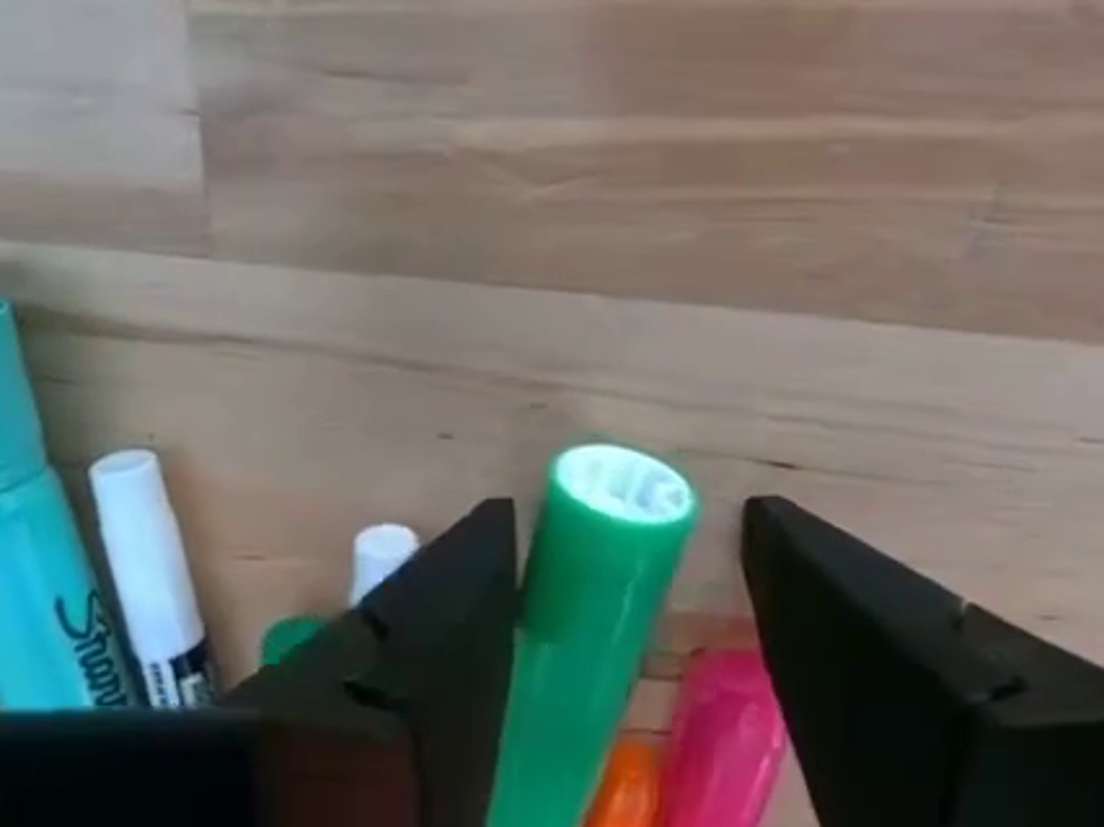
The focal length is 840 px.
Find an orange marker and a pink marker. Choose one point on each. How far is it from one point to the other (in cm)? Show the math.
Orange marker: at (608, 815), depth ~ 12.1 cm
Pink marker: at (730, 735), depth ~ 11.3 cm
Offset in the image plane ~ 2.2 cm
Depth offset = 12.1 - 11.3 = 0.8 cm
Total distance = sqrt(offset in the image plane**2 + depth offset**2) = sqrt(2.2**2 + 0.8**2) = 2.3 cm
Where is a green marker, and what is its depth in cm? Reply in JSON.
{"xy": [619, 505], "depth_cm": 9.5}
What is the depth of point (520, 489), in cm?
11.3
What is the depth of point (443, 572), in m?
0.082
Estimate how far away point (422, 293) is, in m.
0.104
